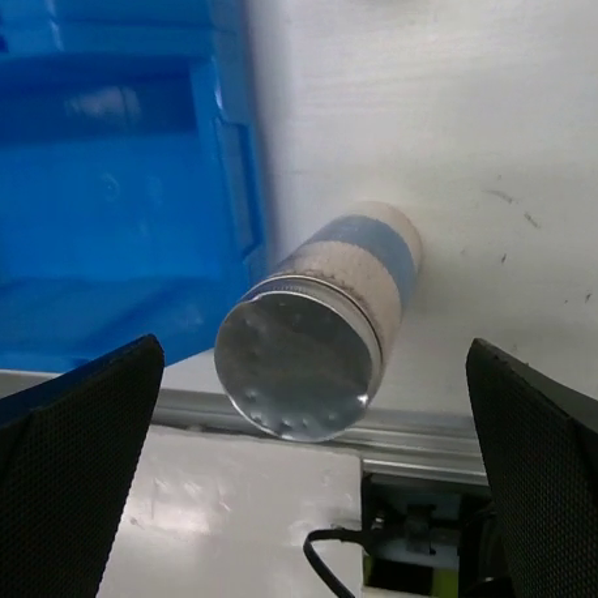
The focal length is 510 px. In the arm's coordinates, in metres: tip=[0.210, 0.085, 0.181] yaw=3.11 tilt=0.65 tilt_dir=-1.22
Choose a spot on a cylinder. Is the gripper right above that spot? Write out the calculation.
Cylinder: at (303, 346)
Going straight down, the gripper lands at: (326, 332)
Gap right in the image ~ -0.008 m
Gap up in the image ~ -0.006 m
Image right, in the arm's axes = (cos(yaw), sin(yaw)) = (cos(3.11), sin(3.11)) = (-1.000, 0.032)
Image up, in the arm's axes = (-sin(yaw), cos(yaw)) = (-0.032, -1.000)
Move = gap right * image right + gap up * image up = -0.008 * (-1.000, 0.032) + (-0.006) * (-0.032, -1.000) = (0.008, 0.006) m
Goal = tip + move = (0.210, 0.085) + (0.008, 0.006) = (0.218, 0.091) m
Distance to move = sqrt(0.008**2 + 0.006**2) = 0.010 m
Lined up (within 0.02 m)? 0.010 < 0.02, so yes
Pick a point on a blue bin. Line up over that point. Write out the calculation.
Blue bin: at (92, 218)
Going straight down, the gripper lands at: (326, 332)
Gap right in the image ~ -0.208 m
Gap up in the image ~ 0.004 m
Image right, in the arm's axes = (cos(yaw), sin(yaw)) = (cos(3.11), sin(3.11)) = (-1.000, 0.032)
Image up, in the arm's axes = (-sin(yaw), cos(yaw)) = (-0.032, -1.000)
Move = gap right * image right + gap up * image up = -0.208 * (-1.000, 0.032) + 0.004 * (-0.032, -1.000) = (0.208, -0.011) m
Goal = tip + move = (0.210, 0.085) + (0.208, -0.011) = (0.418, 0.074) m
Distance to move = sqrt(0.208**2 + (-0.011)**2) = 0.208 m
Lined up already (within 0.02 m)? 0.208 >= 0.02, so no
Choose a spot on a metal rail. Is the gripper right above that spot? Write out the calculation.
Metal rail: at (405, 444)
Going straight down, the gripper lands at: (326, 332)
Gap right in the image ~ 0.008 m
Gap up in the image ~ -0.142 m
Image right, in the arm's axes = (cos(yaw), sin(yaw)) = (cos(3.11), sin(3.11)) = (-1.000, 0.032)
Image up, in the arm's axes = (-sin(yaw), cos(yaw)) = (-0.032, -1.000)
Move = gap right * image right + gap up * image up = 0.008 * (-1.000, 0.032) + (-0.142) * (-0.032, -1.000) = (-0.003, 0.142) m
Goal = tip + move = (0.210, 0.085) + (-0.003, 0.142) = (0.207, 0.227) m
Distance to move = sqrt((-0.003)**2 + 0.142**2) = 0.142 m
Lined up (within 0.02 m)? 0.142 >= 0.02, so no
